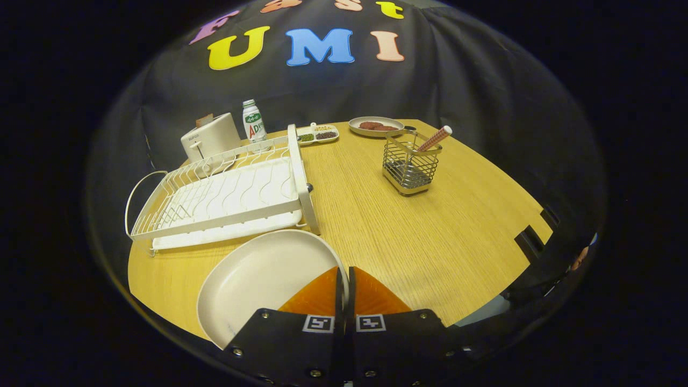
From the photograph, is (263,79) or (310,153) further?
(263,79)

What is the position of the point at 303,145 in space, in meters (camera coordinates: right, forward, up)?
(-0.146, 0.536, 0.204)

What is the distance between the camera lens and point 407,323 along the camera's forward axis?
0.056 meters

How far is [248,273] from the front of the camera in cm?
17.4

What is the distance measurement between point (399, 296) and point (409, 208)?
16.7 cm

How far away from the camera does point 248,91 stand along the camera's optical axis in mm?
567

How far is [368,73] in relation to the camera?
673 mm

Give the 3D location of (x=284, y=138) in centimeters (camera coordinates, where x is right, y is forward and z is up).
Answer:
(-14.5, 35.7, 15.9)

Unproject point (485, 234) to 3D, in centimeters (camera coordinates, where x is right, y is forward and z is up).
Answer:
(22.0, 21.7, -6.3)

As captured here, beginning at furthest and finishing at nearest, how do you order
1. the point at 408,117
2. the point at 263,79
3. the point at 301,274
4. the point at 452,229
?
the point at 408,117 > the point at 263,79 > the point at 452,229 > the point at 301,274

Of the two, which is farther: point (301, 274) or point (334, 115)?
point (334, 115)

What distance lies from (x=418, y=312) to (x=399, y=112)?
3.432 feet

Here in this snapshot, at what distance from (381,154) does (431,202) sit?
240mm

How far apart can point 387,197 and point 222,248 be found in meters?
0.308

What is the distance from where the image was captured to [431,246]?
0.217 meters

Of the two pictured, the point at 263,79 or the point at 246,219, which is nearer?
the point at 246,219

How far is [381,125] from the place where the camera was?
2.044 ft

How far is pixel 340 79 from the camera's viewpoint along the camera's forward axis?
674 mm

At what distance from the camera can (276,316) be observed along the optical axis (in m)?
0.062

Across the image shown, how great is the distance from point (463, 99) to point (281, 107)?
0.982 m

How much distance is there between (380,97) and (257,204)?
87.5 cm

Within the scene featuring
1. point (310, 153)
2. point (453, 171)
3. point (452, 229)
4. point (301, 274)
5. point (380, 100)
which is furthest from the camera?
point (380, 100)

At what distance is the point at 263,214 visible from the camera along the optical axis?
0.199 m
